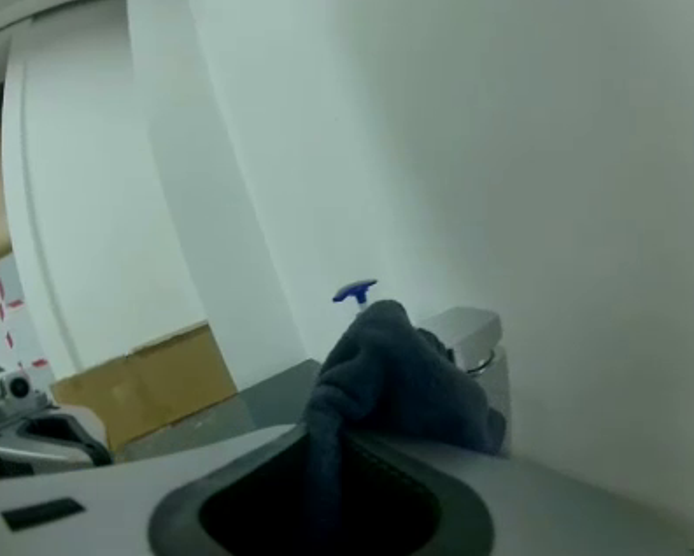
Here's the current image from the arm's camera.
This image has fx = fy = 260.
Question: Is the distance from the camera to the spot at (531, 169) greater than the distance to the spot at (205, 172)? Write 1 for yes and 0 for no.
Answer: 0

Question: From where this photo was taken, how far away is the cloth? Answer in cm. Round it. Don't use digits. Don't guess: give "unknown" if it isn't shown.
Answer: Ten centimetres

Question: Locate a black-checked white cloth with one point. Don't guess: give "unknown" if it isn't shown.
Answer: unknown

